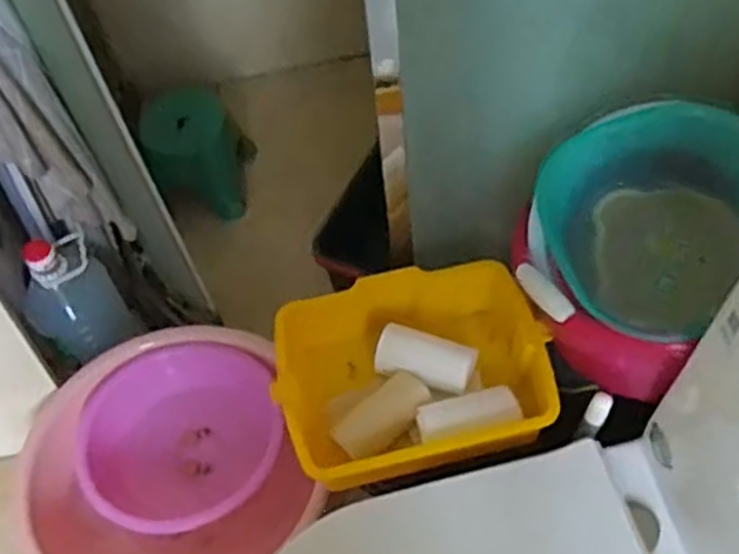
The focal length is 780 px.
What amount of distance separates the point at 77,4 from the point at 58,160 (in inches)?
23.26

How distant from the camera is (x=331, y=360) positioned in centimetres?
102.2

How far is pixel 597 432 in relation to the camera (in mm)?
894

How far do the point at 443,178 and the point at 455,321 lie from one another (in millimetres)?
198

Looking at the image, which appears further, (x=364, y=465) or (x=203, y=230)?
(x=203, y=230)

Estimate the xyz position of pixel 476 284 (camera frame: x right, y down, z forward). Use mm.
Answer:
(147, 14, 1066)

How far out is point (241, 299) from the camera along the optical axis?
1612 mm

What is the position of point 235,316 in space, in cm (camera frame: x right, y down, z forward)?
(-26.8, 8.5, 159.1)

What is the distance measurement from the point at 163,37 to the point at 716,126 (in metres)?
1.336

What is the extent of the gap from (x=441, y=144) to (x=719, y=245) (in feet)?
1.139

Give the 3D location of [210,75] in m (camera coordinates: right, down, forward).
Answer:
(-0.374, -0.468, 1.956)

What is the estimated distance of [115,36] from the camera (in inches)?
70.73

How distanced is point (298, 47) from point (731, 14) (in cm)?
125.2

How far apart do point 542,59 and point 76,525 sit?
3.333 feet

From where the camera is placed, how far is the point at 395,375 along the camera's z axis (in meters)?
0.984

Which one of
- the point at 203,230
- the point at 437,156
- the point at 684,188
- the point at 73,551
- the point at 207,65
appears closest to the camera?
the point at 684,188

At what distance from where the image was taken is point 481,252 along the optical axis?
3.658 feet

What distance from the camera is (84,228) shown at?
1395mm

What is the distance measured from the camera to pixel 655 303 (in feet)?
3.020

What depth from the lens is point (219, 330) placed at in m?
1.361

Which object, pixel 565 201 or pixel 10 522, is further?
pixel 10 522

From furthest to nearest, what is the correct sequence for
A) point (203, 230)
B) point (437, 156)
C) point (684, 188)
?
1. point (203, 230)
2. point (437, 156)
3. point (684, 188)

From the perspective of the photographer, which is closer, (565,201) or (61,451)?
(565,201)
